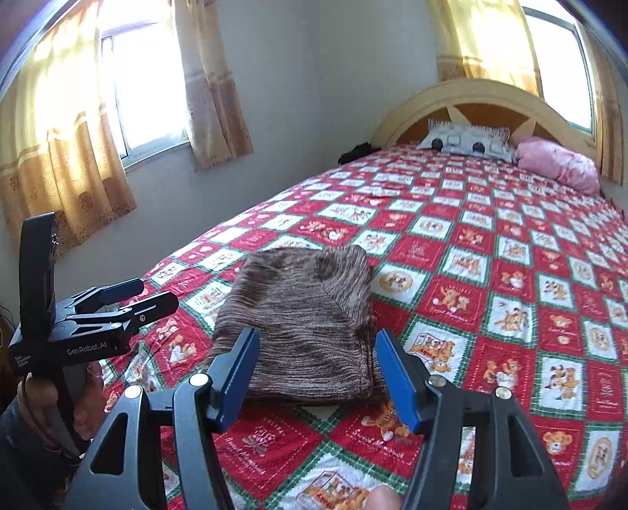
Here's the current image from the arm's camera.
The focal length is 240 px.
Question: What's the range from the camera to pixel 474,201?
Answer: Around 56 centimeters.

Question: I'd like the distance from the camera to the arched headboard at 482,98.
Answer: About 97 centimeters from the camera.

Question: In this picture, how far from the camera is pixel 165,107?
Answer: About 94 centimeters.

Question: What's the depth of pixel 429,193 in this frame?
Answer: It's about 63 centimeters away.

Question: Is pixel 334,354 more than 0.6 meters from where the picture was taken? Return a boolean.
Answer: False

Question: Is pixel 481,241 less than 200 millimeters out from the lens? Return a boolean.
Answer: False

